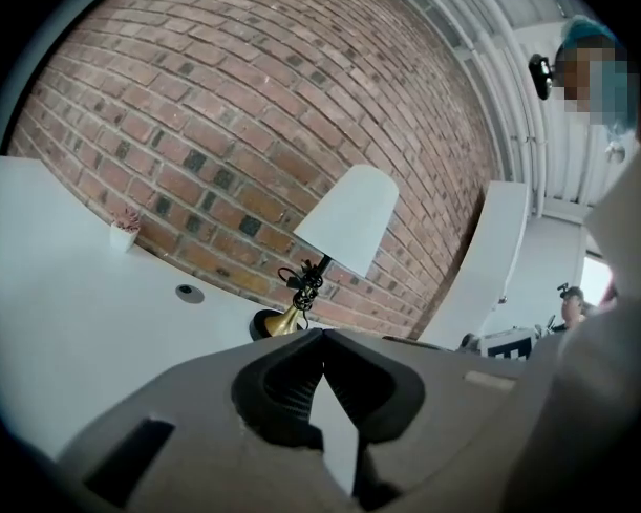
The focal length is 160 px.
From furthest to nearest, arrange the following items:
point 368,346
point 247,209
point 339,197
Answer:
point 247,209 → point 339,197 → point 368,346

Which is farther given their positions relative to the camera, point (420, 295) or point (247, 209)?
point (420, 295)

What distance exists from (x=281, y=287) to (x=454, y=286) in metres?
0.880

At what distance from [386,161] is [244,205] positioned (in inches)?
16.60

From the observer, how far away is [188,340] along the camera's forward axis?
0.182m

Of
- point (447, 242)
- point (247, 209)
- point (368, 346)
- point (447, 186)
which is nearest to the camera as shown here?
point (368, 346)

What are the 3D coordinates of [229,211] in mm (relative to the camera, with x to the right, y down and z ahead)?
(-200, -98, 313)

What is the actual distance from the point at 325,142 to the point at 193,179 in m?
0.317

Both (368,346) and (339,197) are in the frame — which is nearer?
(368,346)

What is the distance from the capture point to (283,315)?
12.27 inches

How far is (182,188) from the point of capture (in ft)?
0.846

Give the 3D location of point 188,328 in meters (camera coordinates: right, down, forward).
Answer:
(-0.210, 0.116, 0.198)

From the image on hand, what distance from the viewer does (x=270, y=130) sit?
11.33 inches

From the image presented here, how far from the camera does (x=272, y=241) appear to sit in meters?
0.370

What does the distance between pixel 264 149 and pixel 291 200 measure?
0.132 meters

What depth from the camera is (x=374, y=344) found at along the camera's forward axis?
80mm

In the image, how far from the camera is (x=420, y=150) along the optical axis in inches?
17.88

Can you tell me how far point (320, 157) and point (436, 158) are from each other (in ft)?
1.731

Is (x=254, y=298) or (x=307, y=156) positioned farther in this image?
(x=254, y=298)

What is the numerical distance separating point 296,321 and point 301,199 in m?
0.277

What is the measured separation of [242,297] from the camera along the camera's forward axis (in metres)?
0.379

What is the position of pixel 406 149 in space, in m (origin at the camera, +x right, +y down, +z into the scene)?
(0.290, -0.361, 0.431)

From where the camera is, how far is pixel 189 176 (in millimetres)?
257
